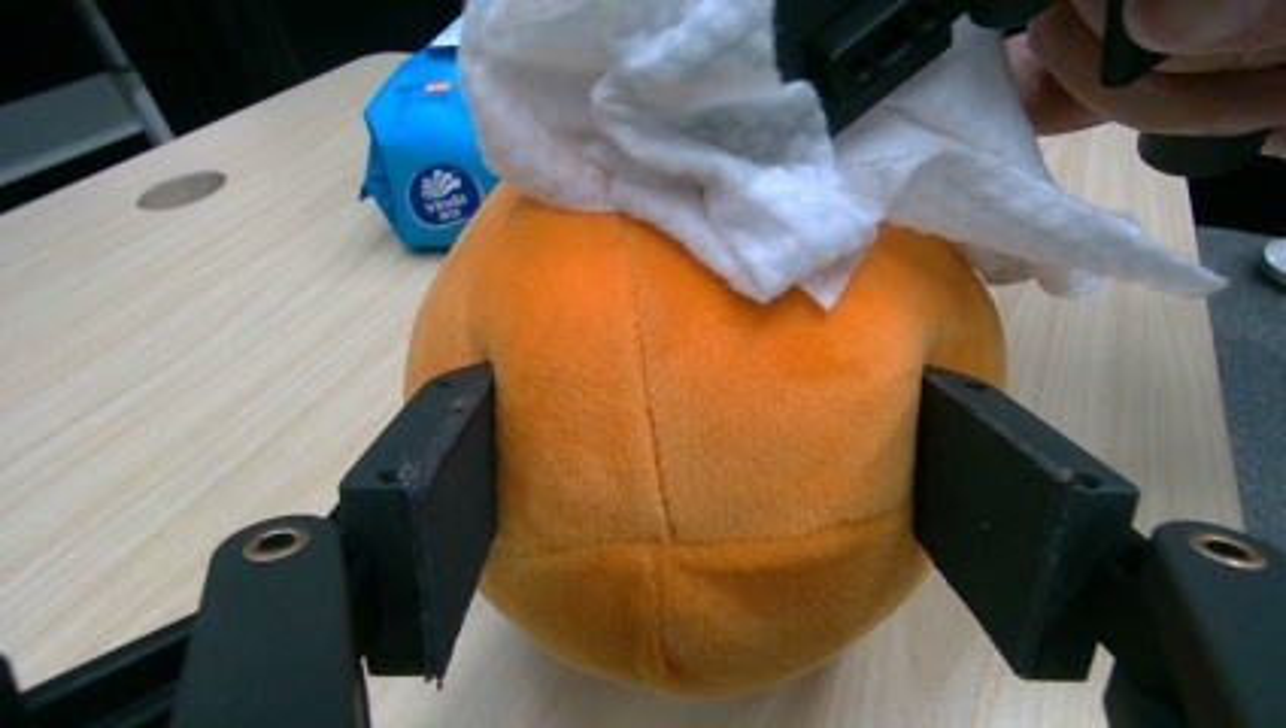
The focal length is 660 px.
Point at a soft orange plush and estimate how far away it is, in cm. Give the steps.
Pixel: (708, 553)
Edge pixels: (671, 689), (715, 278)
Apparent size = sqrt((715 - 671)^2 + (689 - 278)^2) = 413 px
Actual size: about 6.5 cm
Distance = focal length * actual size / apparent size = 660 * 6.5 / 413 = 10.4 cm
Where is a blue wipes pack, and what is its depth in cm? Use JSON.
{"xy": [432, 180], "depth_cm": 28.5}
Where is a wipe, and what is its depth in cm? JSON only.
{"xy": [668, 150], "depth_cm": 9.1}
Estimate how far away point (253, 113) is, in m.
0.487
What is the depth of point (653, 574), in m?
0.098
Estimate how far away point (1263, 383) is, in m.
1.052
